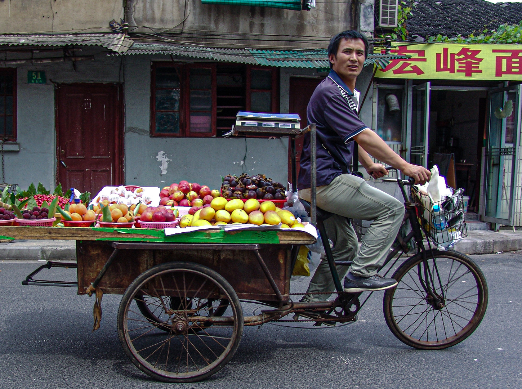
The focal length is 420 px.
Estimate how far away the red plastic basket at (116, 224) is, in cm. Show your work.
Opposite edges: (96, 222), (135, 223)
Actual span ≈ 23.9 cm
Apparent span = √((135 − 96)² + (223 − 222)²) = 39 px
Depth = focal length × actual span / apparent span = 420 × 23.9 / 39 = 257.4 cm
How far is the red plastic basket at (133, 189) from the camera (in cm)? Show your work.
Opposite edges: (125, 188), (143, 189)
Actual span ≈ 15.3 cm
Apparent span = √((143 − 125)² + (189 − 188)²) = 18 px
Depth = focal length × actual span / apparent span = 420 × 15.3 / 18 = 357.0 cm
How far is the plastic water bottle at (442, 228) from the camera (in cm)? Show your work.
Opposite edges: (436, 203), (445, 250)
Actual span ≈ 31.6 cm
Apparent span = √((445 − 436)² + (250 − 203)²) = 48 px
Depth = focal length × actual span / apparent span = 420 × 31.6 / 48 = 276.5 cm
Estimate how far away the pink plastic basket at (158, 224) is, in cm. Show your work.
Opposite edges: (140, 224), (177, 224)
Actual span ≈ 23.4 cm
Apparent span = 177 − 140 = 37 px
Depth = focal length × actual span / apparent span = 420 × 23.4 / 37 = 265.6 cm
